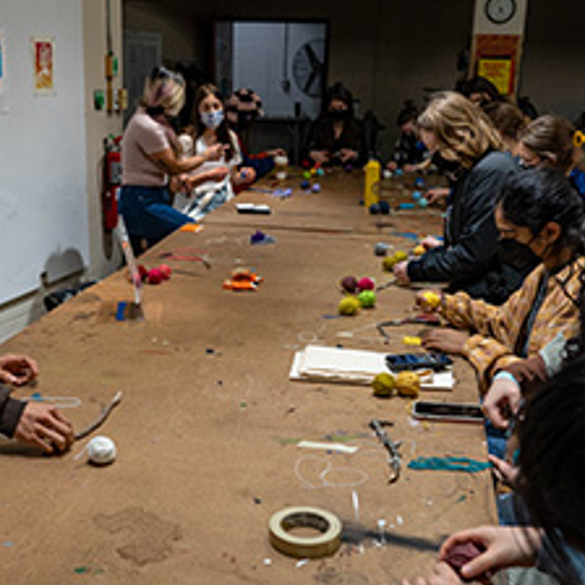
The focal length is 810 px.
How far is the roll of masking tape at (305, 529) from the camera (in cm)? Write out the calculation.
Edge pixels: (268, 532), (342, 532)
Actual span ≈ 13.3 cm
Span in pixels = 342 - 268 = 74 px
Depth = focal length × actual span / span in pixels = 810 × 13.3 / 74 = 145.6 cm
